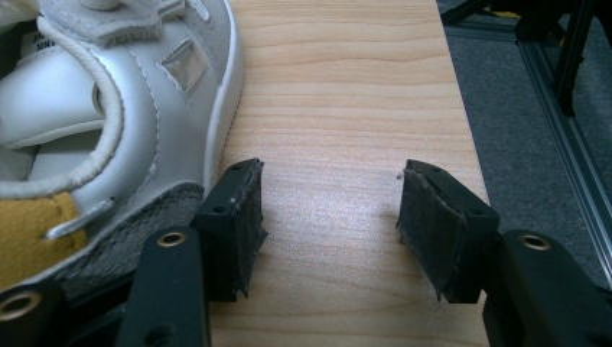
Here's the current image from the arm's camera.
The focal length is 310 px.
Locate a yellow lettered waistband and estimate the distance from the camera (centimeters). not in the image
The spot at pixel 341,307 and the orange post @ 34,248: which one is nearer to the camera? not in this picture
